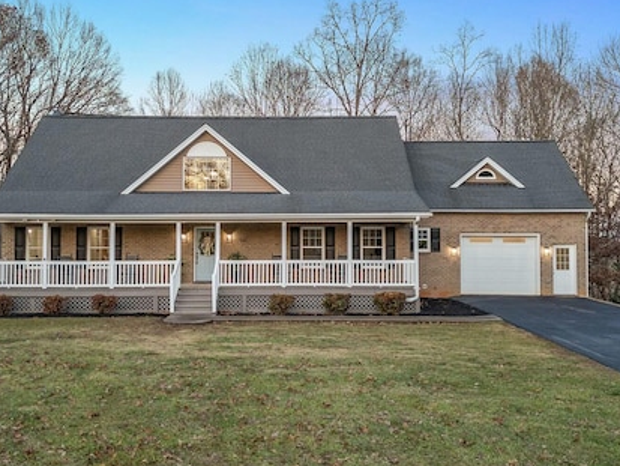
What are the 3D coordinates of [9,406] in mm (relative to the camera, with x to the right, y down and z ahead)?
(-3987, 2294, 6885)

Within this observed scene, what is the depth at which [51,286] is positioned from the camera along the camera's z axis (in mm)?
16183

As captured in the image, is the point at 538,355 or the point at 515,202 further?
the point at 515,202

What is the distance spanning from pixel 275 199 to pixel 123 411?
1157cm

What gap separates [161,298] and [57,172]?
22.3 feet

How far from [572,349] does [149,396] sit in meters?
8.51

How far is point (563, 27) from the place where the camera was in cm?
3137

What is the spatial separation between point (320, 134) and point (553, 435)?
54.7ft

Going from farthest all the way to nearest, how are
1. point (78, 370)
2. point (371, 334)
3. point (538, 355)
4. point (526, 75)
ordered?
point (526, 75)
point (371, 334)
point (538, 355)
point (78, 370)

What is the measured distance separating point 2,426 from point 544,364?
8680 mm

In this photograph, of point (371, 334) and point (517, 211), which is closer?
point (371, 334)

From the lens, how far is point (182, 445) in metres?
5.74

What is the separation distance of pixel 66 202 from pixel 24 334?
19.2 feet

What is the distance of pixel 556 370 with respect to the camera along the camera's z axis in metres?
9.36

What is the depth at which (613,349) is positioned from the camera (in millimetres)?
11075

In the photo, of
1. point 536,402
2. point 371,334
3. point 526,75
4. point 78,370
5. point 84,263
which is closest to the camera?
point 536,402

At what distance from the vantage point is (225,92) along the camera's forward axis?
34547 mm

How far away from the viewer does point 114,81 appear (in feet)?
100

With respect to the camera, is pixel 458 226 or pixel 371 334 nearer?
pixel 371 334

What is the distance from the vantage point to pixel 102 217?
16245 millimetres

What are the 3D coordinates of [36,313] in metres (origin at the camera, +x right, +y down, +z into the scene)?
(-8.44, 2.47, 15.98)

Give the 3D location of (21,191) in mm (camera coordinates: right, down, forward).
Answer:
(-10041, -1444, 17889)

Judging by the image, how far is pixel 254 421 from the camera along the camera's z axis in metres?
6.51
